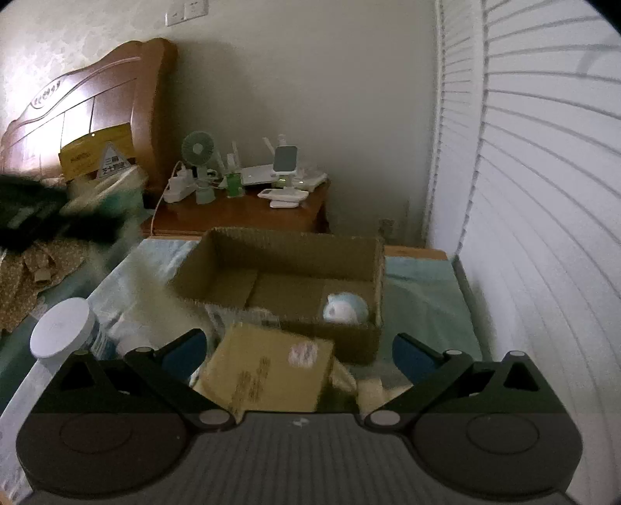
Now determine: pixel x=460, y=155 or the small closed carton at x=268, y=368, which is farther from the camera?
Pixel x=460, y=155, I'd say.
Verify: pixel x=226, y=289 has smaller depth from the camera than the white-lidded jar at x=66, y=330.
No.
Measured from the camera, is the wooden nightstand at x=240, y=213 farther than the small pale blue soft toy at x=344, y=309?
Yes.
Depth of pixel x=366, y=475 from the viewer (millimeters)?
It's about 39 mm away.
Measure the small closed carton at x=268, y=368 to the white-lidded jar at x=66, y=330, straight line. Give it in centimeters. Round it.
Around 23 cm, point to point.
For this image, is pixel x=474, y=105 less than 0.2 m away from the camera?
No.
